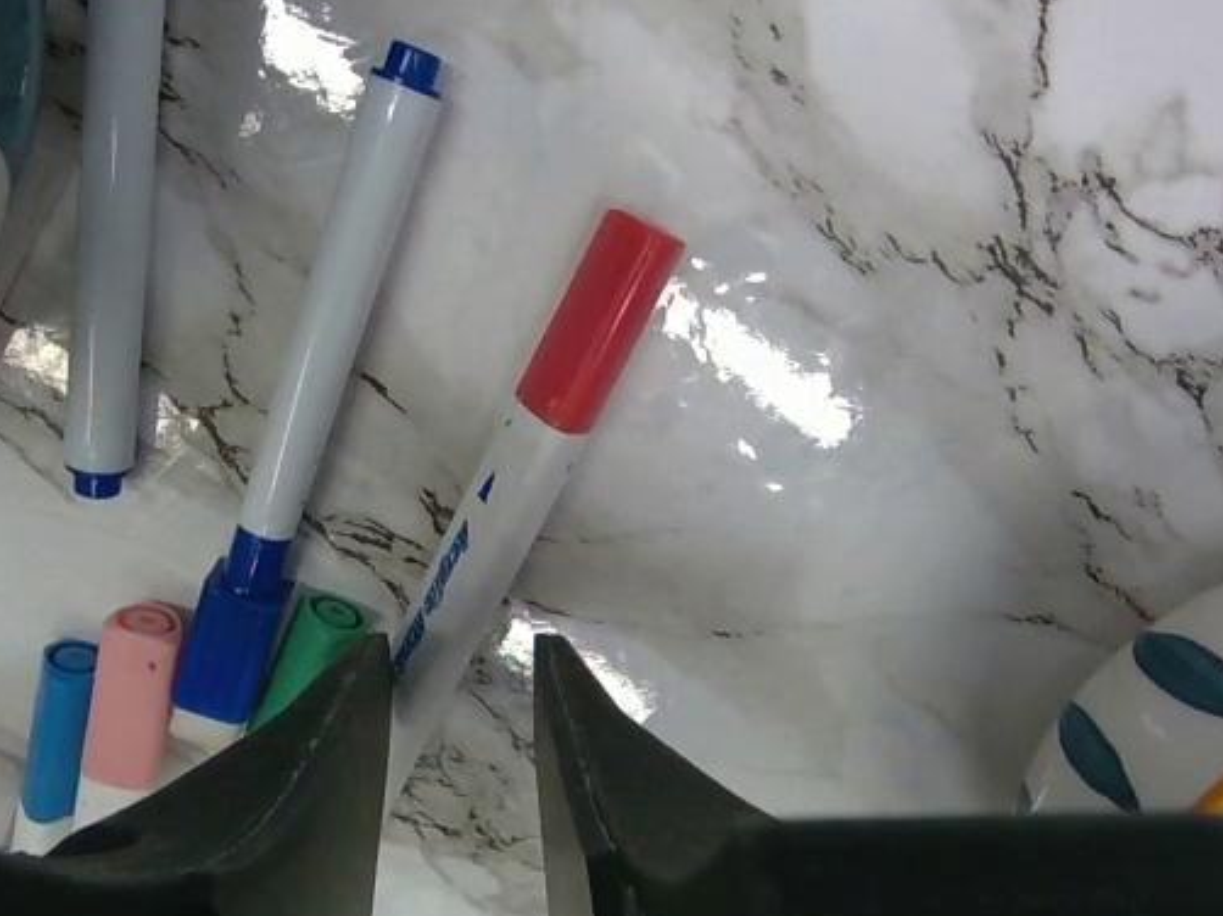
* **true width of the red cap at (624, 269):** 11 millimetres
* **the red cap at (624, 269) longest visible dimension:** 30 millimetres
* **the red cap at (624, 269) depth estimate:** 128 millimetres
